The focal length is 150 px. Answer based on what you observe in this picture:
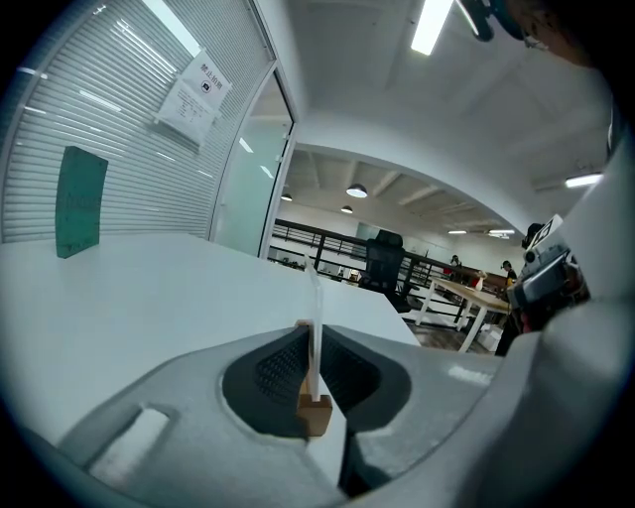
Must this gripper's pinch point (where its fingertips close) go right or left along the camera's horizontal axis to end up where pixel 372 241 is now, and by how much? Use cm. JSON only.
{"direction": "right", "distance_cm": 69.6}

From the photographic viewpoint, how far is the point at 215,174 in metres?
0.815

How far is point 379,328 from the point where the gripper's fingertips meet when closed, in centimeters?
25.3

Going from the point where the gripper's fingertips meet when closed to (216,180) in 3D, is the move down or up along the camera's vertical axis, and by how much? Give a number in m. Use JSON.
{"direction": "up", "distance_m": 0.537}

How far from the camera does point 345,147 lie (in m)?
1.798

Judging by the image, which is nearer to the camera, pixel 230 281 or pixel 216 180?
pixel 230 281

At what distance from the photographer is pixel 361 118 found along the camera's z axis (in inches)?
68.26

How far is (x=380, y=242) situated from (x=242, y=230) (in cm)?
160.9

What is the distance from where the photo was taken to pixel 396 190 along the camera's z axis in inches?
141.23

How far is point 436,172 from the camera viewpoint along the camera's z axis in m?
1.706

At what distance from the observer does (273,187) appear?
1800mm

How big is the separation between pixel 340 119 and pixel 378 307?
2524mm

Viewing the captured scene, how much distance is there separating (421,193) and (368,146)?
2663 mm

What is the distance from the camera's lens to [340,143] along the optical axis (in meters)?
1.798

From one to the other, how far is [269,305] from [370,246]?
1.683 meters

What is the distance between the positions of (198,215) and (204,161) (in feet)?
1.107

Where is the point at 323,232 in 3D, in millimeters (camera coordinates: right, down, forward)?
(122, -283, 2126)

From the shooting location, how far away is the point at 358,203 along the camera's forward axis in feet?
12.243

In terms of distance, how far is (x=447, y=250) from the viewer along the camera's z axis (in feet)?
11.720

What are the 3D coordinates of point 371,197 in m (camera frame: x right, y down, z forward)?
(1.473, -1.432, 3.671)

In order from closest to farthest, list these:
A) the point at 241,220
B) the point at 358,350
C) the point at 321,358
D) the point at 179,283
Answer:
1. the point at 358,350
2. the point at 321,358
3. the point at 179,283
4. the point at 241,220

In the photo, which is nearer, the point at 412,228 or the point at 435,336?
the point at 435,336

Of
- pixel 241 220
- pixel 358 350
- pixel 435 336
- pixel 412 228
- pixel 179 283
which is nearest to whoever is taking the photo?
pixel 358 350

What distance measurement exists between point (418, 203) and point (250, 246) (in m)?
4.255

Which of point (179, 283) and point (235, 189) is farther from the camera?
point (235, 189)

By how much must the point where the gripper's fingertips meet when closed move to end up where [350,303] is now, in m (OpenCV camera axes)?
(0.091, 0.089, 0.291)

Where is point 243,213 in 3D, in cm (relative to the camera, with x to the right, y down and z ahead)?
(-71.5, -38.5, 138.7)
